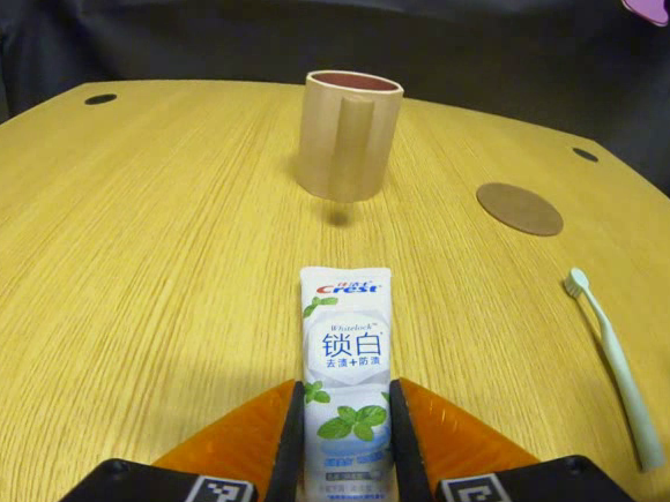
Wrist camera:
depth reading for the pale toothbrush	168 millimetres
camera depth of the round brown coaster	304 millimetres
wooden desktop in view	Y
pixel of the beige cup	(348, 135)
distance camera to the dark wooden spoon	Not visible
